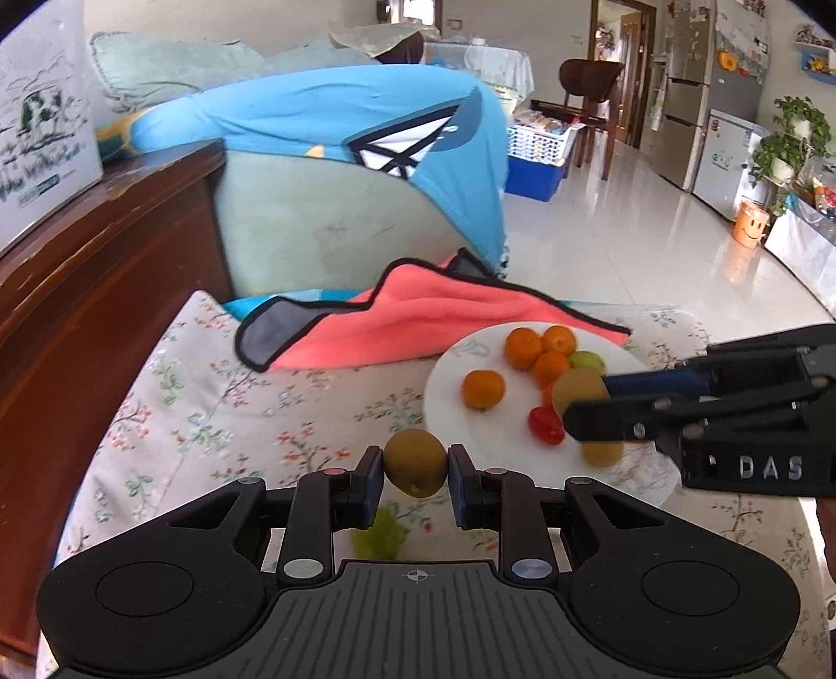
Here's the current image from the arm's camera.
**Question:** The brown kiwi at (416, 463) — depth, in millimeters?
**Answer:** It's 138 millimeters away.

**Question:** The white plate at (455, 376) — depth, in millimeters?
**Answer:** It's 299 millimeters away.

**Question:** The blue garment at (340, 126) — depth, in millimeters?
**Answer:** It's 313 millimeters away.

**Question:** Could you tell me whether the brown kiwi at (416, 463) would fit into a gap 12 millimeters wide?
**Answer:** no

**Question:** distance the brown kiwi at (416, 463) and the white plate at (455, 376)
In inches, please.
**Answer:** That's roughly 6.5 inches.

